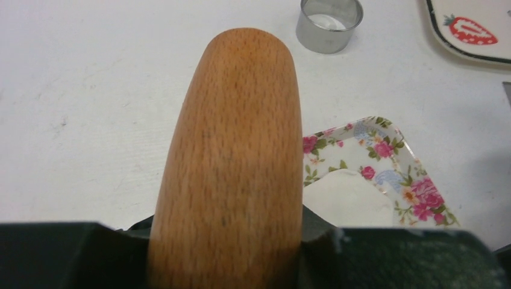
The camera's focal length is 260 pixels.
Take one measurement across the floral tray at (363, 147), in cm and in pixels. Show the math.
Physical size ~ 12.5 cm
Opposite edges: (308, 136), (440, 194)
Size in pixels = sqrt((440 - 308)**2 + (194 - 136)**2) = 144 px
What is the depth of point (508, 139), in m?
0.273
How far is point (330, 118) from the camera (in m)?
0.270
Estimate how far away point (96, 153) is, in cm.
24.0
